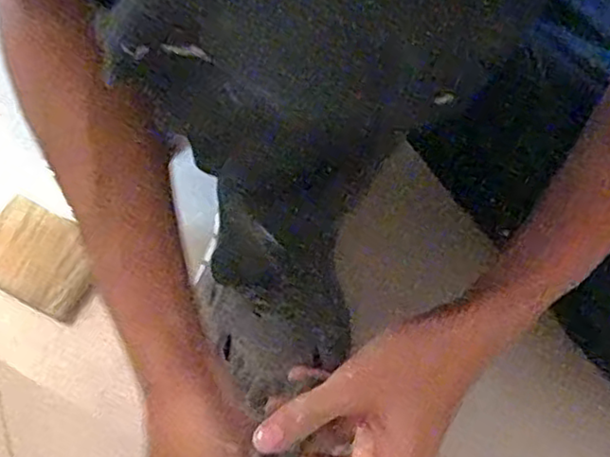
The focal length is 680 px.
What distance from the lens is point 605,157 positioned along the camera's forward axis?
37.7 cm

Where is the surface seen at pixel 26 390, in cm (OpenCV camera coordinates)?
(-22.1, 12.8, 54.1)

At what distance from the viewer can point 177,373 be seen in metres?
0.348

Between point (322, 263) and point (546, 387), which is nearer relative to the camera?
point (322, 263)

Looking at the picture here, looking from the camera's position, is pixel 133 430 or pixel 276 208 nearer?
pixel 276 208

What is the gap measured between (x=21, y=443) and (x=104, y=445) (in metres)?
0.062

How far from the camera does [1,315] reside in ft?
1.829

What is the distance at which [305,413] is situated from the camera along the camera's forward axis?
0.355 m

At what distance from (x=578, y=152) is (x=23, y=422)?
44.9 centimetres

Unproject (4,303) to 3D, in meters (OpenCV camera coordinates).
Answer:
(-0.248, 0.061, 0.562)

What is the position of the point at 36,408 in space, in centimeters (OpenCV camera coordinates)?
(-21.2, 14.2, 53.9)

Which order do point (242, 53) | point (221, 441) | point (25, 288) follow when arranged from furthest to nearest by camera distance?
point (25, 288), point (242, 53), point (221, 441)

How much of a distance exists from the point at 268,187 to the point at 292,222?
0.087 ft

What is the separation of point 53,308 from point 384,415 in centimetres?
31.4

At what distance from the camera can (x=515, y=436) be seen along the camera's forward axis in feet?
1.929

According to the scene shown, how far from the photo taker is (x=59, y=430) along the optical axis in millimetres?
540

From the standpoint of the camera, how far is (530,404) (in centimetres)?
59.6

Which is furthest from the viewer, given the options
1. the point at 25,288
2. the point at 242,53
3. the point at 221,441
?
the point at 25,288

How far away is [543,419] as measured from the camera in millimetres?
592

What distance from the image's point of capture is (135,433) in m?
0.559

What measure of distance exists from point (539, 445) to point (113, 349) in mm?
373

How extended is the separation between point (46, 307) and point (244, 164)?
0.244 m
